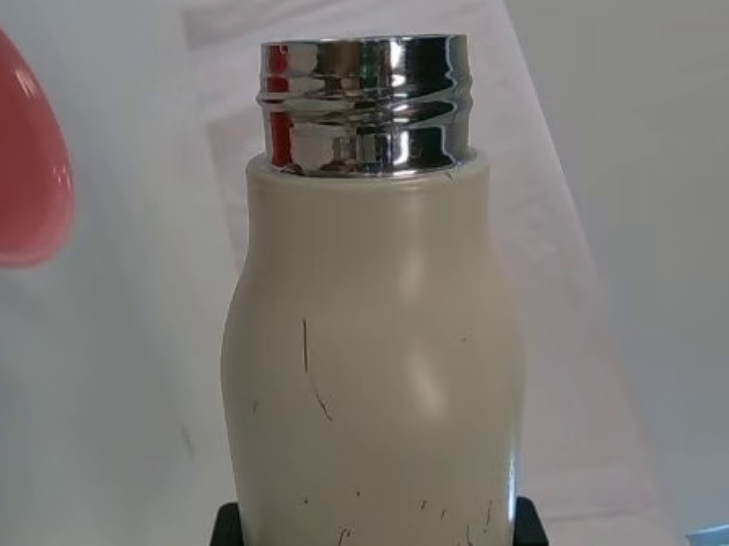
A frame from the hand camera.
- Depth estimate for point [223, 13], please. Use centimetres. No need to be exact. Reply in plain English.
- The depth is 70 centimetres.
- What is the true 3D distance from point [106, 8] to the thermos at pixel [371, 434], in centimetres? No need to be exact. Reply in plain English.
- 44 centimetres or so.
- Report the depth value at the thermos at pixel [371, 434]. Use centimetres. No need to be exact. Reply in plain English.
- Close to 12 centimetres.
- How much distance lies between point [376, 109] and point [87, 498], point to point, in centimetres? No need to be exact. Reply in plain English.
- Around 23 centimetres.
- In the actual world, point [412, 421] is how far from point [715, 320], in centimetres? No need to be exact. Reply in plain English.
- Looks like 72 centimetres.
